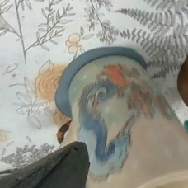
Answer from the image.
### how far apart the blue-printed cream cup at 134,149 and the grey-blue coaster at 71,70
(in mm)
My estimate is 115 millimetres.

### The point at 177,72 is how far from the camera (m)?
About 0.353 metres.

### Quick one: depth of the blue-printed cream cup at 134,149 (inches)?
Around 9.2 inches.

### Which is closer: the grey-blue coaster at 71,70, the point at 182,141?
The point at 182,141, by the look of it.

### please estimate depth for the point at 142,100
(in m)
Around 0.270 metres.

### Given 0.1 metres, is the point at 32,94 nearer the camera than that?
no

